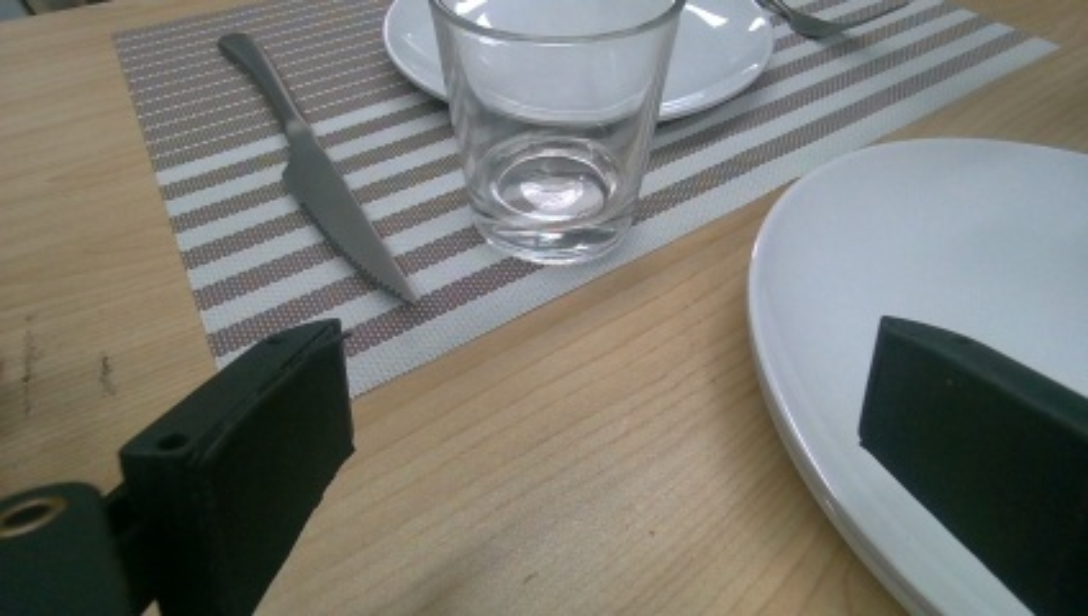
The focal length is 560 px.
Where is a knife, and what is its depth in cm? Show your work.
Pixel: (314, 183)
Opposite edges: (288, 188), (329, 162)
Apparent span = √((329 − 288)² + (188 − 162)²) = 49 px
Actual span ≈ 2.0 cm
Distance = focal length × actual span ÷ apparent span = 560 × 2.0 ÷ 49 = 22.9 cm
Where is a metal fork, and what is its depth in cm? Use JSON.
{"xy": [809, 26], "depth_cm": 32.2}
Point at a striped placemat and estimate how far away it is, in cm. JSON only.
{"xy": [840, 91], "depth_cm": 28.1}
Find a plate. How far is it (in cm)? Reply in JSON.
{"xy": [927, 232], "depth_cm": 20.7}
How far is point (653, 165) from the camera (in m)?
0.240
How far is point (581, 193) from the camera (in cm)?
17.8
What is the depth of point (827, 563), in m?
0.139
